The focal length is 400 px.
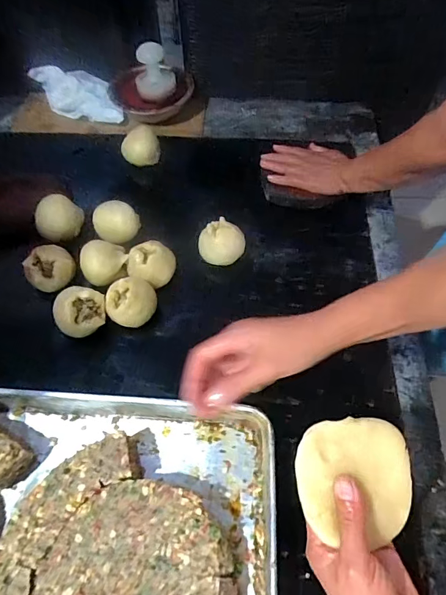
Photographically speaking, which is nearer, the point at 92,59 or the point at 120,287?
the point at 120,287

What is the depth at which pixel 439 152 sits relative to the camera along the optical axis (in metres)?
0.519

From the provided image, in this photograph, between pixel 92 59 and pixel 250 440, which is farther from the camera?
pixel 92 59

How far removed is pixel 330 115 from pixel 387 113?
0.233 m

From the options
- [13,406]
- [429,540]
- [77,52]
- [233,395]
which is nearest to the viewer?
[233,395]

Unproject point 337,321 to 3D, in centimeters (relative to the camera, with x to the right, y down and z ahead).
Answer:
(9.8, 2.1, 34.7)

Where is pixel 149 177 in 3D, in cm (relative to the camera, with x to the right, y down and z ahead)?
(-14.4, -23.7, 79.8)

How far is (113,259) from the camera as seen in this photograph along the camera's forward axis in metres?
0.627

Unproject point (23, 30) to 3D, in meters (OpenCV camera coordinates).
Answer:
(-0.446, -0.597, 0.903)

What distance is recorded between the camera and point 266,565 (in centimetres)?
44.3

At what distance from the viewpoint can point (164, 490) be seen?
447 mm

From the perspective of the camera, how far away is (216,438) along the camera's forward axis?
527 mm

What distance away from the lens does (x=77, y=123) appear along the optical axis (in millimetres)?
899

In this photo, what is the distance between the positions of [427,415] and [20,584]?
1.725 ft

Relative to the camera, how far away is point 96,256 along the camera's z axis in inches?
24.43

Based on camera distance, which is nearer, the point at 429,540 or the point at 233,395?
the point at 233,395

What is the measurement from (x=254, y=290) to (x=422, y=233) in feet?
4.604

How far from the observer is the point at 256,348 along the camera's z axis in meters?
0.350

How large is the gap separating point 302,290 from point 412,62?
0.674 m

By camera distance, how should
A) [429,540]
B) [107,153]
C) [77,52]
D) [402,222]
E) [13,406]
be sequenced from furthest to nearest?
[402,222] > [77,52] > [107,153] > [13,406] > [429,540]

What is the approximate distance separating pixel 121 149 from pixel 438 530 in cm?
80.5

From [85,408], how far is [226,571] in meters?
0.258

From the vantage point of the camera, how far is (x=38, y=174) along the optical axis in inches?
31.37
